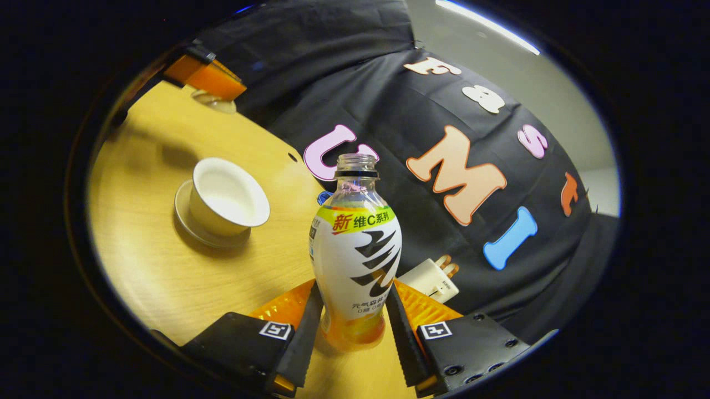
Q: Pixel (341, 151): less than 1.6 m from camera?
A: Yep
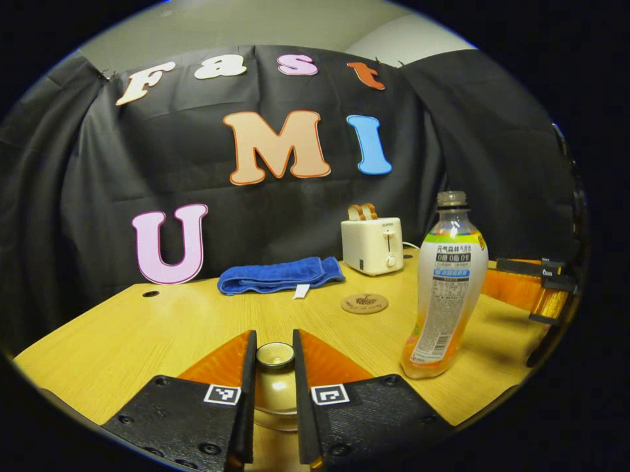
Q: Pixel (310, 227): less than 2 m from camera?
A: Yep
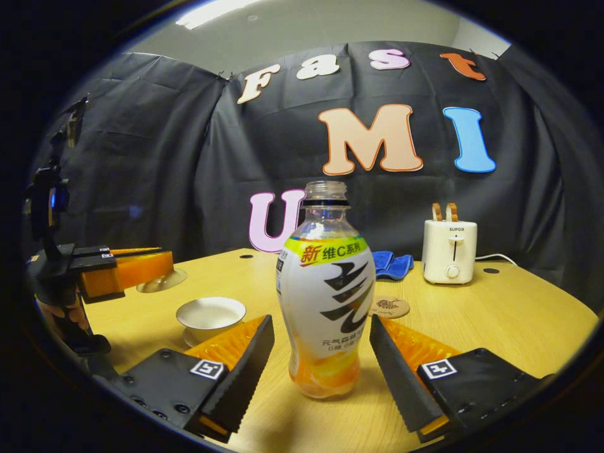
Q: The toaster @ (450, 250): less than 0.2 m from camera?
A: Nope
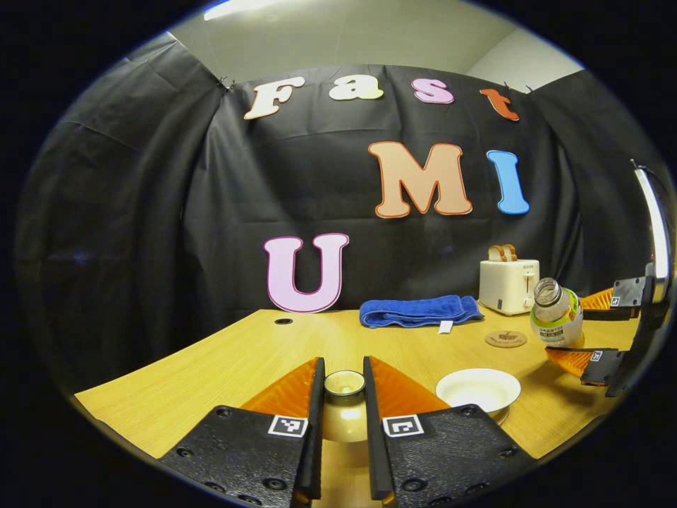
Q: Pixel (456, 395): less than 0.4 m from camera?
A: Yep
